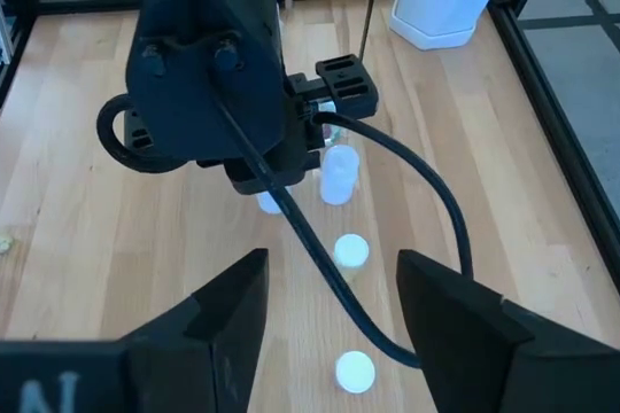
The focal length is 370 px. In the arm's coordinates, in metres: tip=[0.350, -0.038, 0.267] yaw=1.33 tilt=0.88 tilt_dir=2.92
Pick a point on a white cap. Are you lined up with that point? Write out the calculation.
White cap: at (355, 366)
Where the gripper would land if it went straight down: (317, 363)
Offset right in the image ≈ 0.024 m
Offset up in the image ≈ -0.010 m
Image right, in the arm's axes = (cos(yaw), sin(yaw)) = (cos(1.33), sin(1.33)) = (0.238, 0.971)
Image up, in the arm's axes = (-sin(yaw), cos(yaw)) = (-0.971, 0.238)
Move = offset right × image right + offset up × image up = 0.024 × (0.238, 0.971) + (-0.010) × (-0.971, 0.238) = (0.015, 0.021) m
New position = tip + move = (0.350, -0.038) + (0.015, 0.021) = (0.365, -0.017) m
Length of the move = √(0.015² + 0.021²) = 0.026 m
Lined up (within 0.02 m)? 0.026 ≥ 0.02, so no
